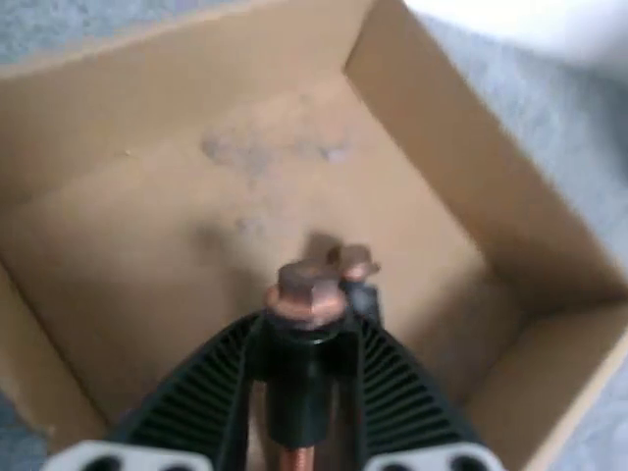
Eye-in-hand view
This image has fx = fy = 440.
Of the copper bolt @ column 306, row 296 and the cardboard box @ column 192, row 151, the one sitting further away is the cardboard box.
